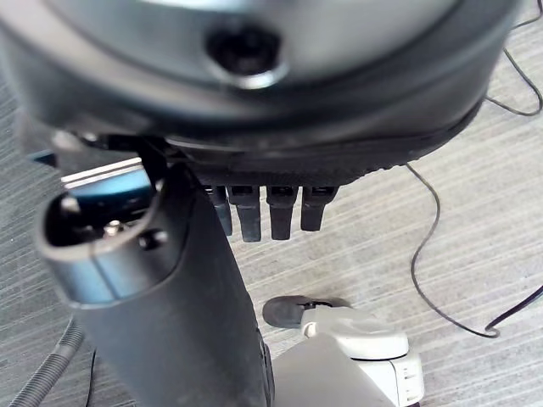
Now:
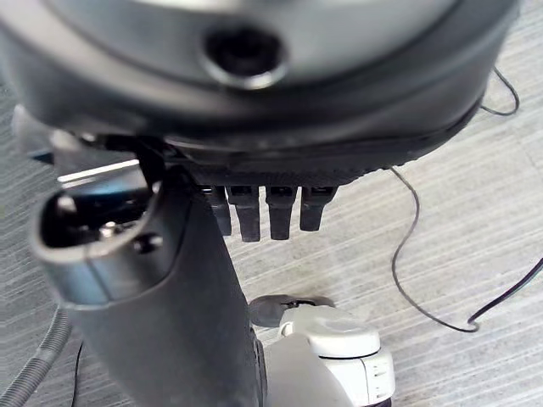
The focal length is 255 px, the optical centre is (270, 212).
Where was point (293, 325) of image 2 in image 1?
[316, 325]
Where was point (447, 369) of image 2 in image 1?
[468, 374]
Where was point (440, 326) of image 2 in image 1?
[461, 330]
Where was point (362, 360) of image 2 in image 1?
[392, 362]
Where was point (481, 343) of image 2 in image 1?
[503, 348]
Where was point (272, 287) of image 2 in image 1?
[288, 288]
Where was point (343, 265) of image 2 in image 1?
[360, 267]
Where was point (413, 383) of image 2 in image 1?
[432, 388]
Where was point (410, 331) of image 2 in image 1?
[429, 334]
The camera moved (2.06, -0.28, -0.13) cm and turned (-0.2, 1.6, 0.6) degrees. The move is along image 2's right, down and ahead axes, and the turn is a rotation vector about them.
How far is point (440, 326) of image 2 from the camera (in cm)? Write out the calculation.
Same point in image 1: (461, 330)
Lens distortion: small
Corrected for the turn = (461, 330) rotated by (0.2, -1.6, -0.6) degrees = (451, 325)
Disparity in x = 451 - 440 = 11 px
Pixels from centre = 451 - 270 = 181 px
Depth = (focal length * move right - pixels from centre * move ahead) / disparity = (255 * 2.06 - 181 * (-0.13)) / 11 = (525.3 - (-23.53)) / 11 = 548.83 / 11 = 49.9 cm
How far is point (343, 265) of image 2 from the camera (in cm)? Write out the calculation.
Same point in image 1: (360, 267)
Lens distortion: small
Corrected for the turn = (360, 267) rotated by (0.2, -1.6, -0.6) degrees = (353, 265)
Disparity in x = 353 - 343 = 10 px
Pixels from centre = 353 - 270 = 83 px
Depth = (focal length * move right - pixels from centre * move ahead) / disparity = (255 * 2.06 - 83 * (-0.13)) / 10 = (525.3 - (-10.79)) / 10 = 536.09 / 10 = 53.6 cm
